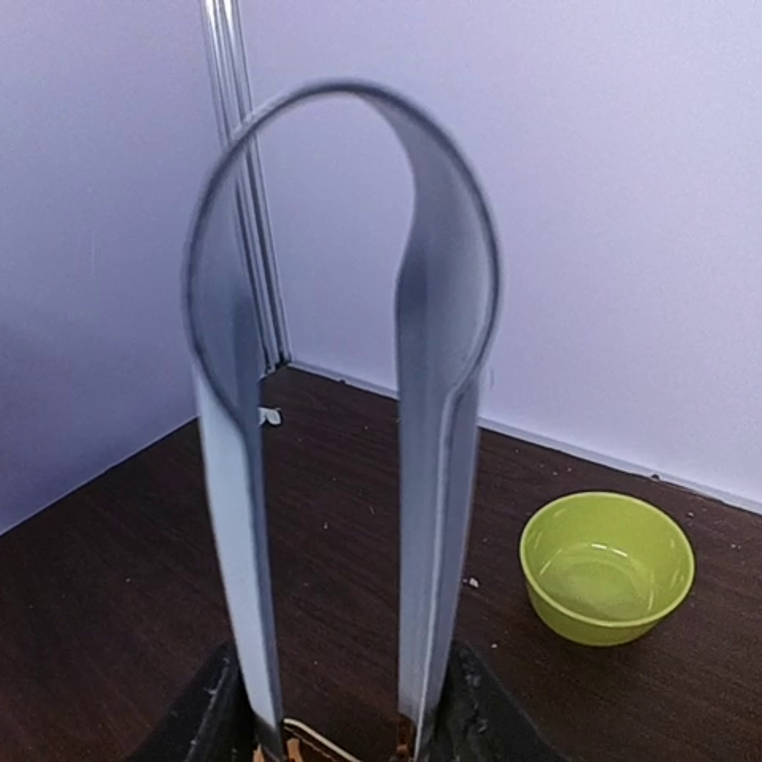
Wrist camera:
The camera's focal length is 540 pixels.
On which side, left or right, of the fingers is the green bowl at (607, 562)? right
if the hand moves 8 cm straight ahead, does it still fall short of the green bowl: yes
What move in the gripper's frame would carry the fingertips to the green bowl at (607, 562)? 18.5 cm right; 15.9 cm down; 18.4 cm forward
